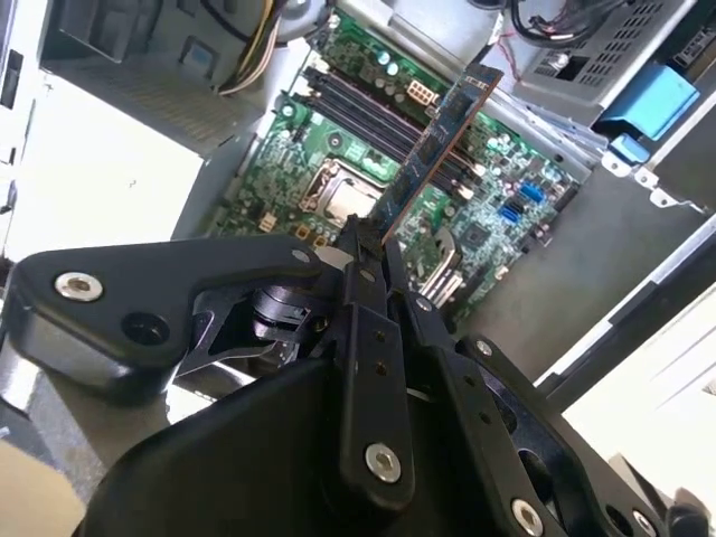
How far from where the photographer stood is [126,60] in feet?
0.918

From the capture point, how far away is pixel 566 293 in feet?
1.068

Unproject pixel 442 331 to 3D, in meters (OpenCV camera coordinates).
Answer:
(0.022, 0.017, 0.115)

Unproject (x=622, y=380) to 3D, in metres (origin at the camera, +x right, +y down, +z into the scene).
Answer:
(0.305, 0.130, 0.504)

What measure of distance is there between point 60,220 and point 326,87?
19.7 centimetres

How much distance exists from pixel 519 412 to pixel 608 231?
0.877 feet

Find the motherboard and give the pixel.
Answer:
(335, 168)

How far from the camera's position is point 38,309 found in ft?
0.201

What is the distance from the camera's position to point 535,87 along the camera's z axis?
1.012 ft

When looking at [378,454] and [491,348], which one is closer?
[378,454]

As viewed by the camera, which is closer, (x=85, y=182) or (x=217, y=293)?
(x=217, y=293)

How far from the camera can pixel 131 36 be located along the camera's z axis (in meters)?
0.201

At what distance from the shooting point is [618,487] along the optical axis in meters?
0.086

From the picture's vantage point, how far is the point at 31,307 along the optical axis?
2.42 inches

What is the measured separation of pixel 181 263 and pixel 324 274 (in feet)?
0.131

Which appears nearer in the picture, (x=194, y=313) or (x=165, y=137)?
(x=194, y=313)

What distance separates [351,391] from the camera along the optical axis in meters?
0.074

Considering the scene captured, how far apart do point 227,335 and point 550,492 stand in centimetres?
7.6
